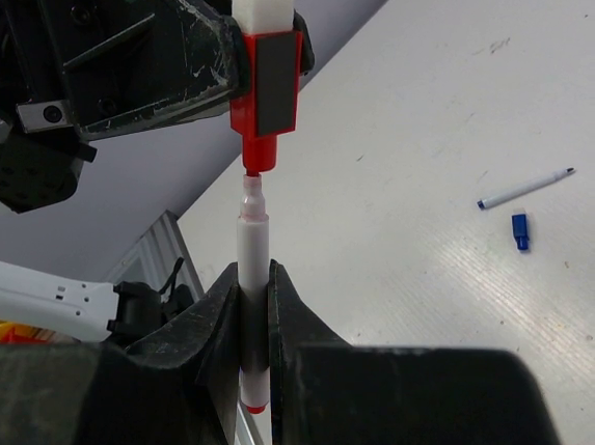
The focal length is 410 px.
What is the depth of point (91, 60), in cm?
13.1
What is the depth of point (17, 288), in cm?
43.3
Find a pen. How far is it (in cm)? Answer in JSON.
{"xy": [543, 182], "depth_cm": 39.9}
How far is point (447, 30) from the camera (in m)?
0.571
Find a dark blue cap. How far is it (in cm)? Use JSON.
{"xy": [519, 224], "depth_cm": 38.7}
